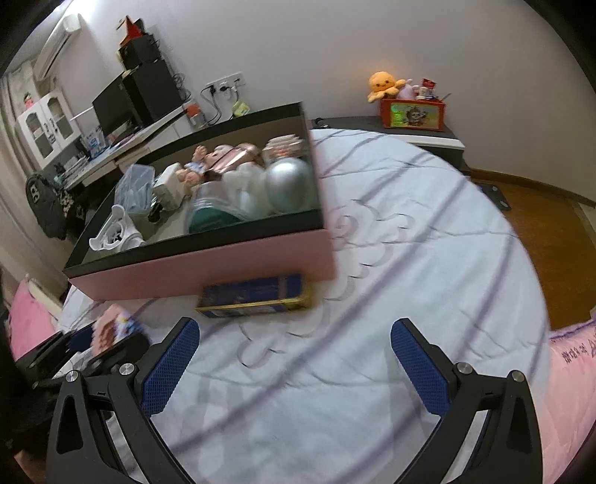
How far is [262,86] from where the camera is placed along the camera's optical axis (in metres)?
1.049

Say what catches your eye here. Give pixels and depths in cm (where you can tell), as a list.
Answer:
- box [208,275]: 14.9 cm
- monitor [112,108]
- orange plush [383,85]: 80.1 cm

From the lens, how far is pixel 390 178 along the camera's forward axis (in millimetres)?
201

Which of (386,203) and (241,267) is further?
(386,203)

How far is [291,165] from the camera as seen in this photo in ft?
0.552

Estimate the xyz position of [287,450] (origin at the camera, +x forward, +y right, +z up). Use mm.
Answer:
(89, -3, -103)

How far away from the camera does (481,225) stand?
0.145 meters

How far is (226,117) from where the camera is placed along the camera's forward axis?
1226 mm

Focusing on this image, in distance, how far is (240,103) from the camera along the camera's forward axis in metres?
1.091

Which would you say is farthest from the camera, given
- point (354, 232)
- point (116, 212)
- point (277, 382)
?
point (116, 212)

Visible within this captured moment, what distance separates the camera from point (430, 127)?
86.3cm

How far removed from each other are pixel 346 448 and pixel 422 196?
0.656 feet

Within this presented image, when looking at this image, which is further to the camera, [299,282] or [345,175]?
[345,175]

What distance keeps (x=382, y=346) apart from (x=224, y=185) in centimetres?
13.2

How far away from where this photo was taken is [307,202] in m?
0.174

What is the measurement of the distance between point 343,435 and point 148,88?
1.494m

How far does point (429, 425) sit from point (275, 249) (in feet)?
0.434

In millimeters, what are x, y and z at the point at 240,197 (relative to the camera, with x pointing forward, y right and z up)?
(134, -32, 35)
